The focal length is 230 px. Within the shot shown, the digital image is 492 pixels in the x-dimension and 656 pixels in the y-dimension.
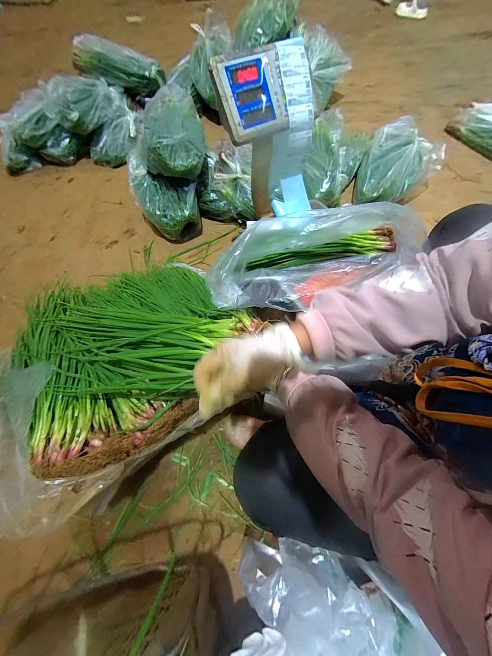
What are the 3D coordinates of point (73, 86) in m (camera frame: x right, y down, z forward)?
(-0.816, -1.143, 1.109)

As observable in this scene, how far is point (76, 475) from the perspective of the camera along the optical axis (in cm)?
42.2

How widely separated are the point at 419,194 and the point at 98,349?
1426 mm

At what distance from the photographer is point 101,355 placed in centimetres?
45.2

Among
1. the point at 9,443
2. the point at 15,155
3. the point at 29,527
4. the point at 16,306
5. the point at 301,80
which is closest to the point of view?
the point at 29,527

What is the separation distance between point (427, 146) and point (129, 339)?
1347 mm

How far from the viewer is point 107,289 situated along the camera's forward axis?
2.122 ft

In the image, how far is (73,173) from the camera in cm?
120.3

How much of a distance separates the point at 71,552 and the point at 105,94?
1790 millimetres

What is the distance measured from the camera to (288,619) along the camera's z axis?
0.412 meters

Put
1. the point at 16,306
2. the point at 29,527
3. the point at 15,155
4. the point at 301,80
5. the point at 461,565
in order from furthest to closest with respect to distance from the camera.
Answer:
1. the point at 15,155
2. the point at 16,306
3. the point at 301,80
4. the point at 29,527
5. the point at 461,565

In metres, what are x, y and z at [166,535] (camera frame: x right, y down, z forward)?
(-0.205, 0.532, 0.600)

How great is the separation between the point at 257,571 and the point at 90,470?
38.1 centimetres

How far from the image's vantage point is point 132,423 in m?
0.464

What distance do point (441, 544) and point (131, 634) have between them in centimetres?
48.4

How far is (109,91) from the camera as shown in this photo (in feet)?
3.781

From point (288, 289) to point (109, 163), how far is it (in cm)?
128.1

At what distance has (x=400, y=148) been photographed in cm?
97.2

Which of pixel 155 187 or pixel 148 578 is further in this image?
pixel 155 187

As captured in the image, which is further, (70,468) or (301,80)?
(301,80)

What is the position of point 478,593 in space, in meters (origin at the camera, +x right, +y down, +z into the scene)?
(0.138, 0.158, 0.139)

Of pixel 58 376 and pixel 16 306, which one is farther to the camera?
pixel 16 306

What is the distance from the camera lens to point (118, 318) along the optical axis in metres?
0.523
